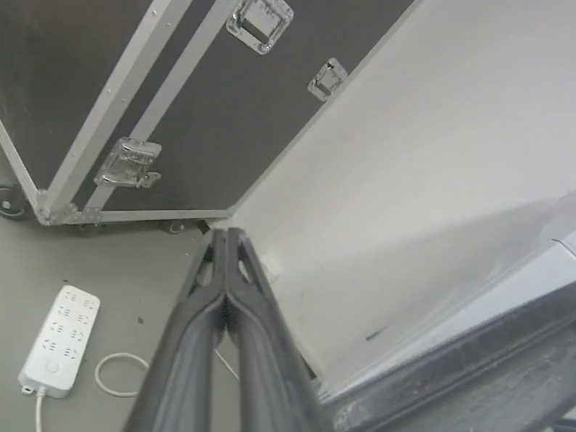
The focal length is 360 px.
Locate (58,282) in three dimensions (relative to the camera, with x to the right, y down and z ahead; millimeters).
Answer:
(-555, 163, 784)

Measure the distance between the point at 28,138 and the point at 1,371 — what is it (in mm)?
523

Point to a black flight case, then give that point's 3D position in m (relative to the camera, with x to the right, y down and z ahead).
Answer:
[71, 73], at (-0.458, -0.305, 0.690)

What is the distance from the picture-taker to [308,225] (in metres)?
1.251

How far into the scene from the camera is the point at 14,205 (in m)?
0.826

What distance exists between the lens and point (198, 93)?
792 millimetres

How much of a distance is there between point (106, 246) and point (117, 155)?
0.364 m

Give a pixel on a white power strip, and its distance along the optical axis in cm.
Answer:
(60, 336), 66.5 cm

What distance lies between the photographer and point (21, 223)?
827mm

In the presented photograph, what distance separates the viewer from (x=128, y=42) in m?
0.614

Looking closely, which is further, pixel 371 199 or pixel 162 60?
pixel 371 199

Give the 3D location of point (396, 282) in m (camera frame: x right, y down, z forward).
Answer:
(0.307, 0.193, 1.083)

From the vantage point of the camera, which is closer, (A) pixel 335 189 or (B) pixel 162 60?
(B) pixel 162 60

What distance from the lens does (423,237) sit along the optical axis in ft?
3.518

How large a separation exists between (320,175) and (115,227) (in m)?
0.699

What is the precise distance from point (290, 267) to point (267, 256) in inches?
3.62

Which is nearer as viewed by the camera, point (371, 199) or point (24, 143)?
point (24, 143)

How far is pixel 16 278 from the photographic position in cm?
70.9

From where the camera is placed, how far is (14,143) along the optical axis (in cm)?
78.3
